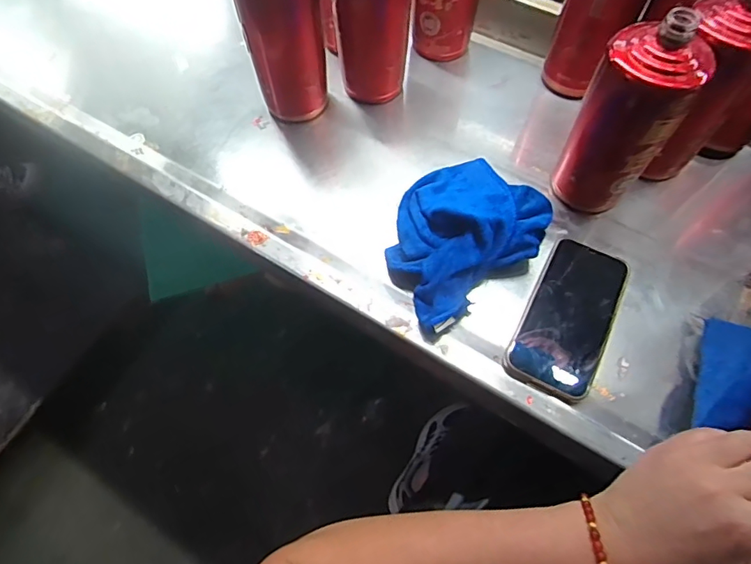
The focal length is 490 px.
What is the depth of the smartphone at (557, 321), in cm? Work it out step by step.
Edge pixels: (600, 251), (538, 388)
Physical size across the line of sight ≈ 14.4 cm
Apparent size = √((600 - 538)² + (388 - 251)²) = 150 px
Distance from the camera = focal length · physical size / apparent size = 490 · 14.4 / 150 = 47.0 cm
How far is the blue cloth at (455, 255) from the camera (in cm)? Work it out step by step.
Edge pixels: (415, 313), (550, 201)
Physical size across the line of sight ≈ 17.7 cm
Apparent size = √((550 - 415)² + (313 - 201)²) = 175 px
Distance from the camera = focal length · physical size / apparent size = 490 · 17.7 / 175 = 49.6 cm
